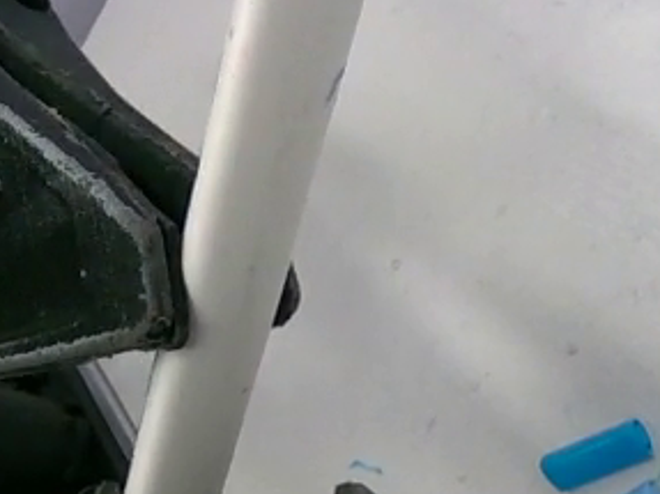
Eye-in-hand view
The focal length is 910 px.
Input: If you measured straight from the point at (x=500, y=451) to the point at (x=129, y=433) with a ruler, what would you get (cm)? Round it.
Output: 21 centimeters
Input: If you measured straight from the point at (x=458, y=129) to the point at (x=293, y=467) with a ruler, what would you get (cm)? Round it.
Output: 15 centimeters
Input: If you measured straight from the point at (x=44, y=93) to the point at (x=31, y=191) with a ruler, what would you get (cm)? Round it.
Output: 2 centimeters
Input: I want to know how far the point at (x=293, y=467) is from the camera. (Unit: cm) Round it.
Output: 36 centimeters
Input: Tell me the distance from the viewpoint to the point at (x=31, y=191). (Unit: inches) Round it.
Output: 4 inches
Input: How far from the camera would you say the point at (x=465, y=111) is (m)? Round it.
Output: 0.36 meters
